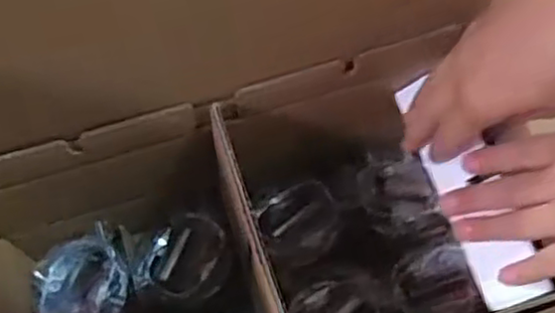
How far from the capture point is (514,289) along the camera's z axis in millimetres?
426

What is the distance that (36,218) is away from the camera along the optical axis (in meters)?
0.489

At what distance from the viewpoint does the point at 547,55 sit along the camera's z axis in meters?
0.357

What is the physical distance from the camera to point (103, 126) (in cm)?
41.6

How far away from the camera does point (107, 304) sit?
0.548 m

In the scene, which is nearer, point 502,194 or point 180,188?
point 502,194

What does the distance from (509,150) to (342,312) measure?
18.2 cm

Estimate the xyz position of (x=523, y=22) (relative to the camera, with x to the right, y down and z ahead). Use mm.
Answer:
(129, -70, 367)

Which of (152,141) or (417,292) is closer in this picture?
(152,141)

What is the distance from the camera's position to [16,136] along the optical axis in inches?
15.68

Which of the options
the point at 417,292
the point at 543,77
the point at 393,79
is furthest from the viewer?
the point at 417,292

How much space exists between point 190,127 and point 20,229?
15.8 centimetres

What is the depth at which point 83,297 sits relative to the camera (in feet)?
1.742

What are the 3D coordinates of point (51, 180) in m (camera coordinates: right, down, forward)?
(-0.151, 0.016, 0.446)

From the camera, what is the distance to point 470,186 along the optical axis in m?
0.449

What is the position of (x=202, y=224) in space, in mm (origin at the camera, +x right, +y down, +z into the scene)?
(-62, 56, 552)

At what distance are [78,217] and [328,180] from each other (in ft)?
0.676

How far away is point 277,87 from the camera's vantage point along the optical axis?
439mm

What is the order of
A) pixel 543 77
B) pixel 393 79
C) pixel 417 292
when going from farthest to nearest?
pixel 417 292, pixel 393 79, pixel 543 77

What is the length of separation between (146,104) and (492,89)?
200mm

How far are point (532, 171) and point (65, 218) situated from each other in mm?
330

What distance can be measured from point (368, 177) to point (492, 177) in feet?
0.445

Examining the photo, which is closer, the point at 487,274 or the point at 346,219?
the point at 487,274
